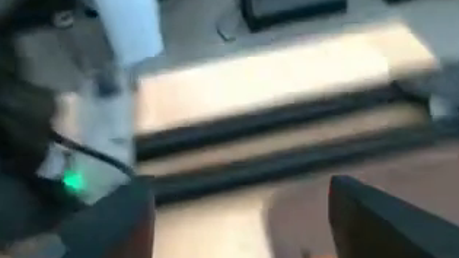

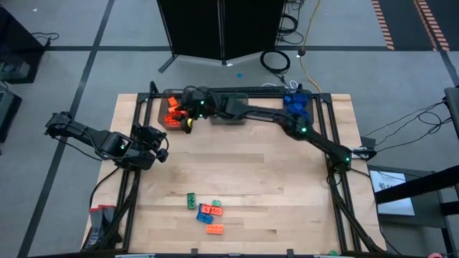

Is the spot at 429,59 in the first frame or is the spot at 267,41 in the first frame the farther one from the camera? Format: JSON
{"value": "spot at 267,41 in the first frame"}

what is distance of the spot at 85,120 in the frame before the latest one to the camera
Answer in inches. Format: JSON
{"value_in": 16.5}

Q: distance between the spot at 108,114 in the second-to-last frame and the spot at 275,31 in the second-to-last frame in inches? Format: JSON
{"value_in": 67.2}

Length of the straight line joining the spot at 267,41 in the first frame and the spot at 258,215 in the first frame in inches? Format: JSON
{"value_in": 67.1}

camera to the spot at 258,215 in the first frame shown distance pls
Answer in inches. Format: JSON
{"value_in": 14.0}

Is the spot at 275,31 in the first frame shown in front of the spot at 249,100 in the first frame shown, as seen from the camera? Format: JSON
{"value": false}

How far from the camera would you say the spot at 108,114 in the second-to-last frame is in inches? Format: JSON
{"value_in": 16.6}

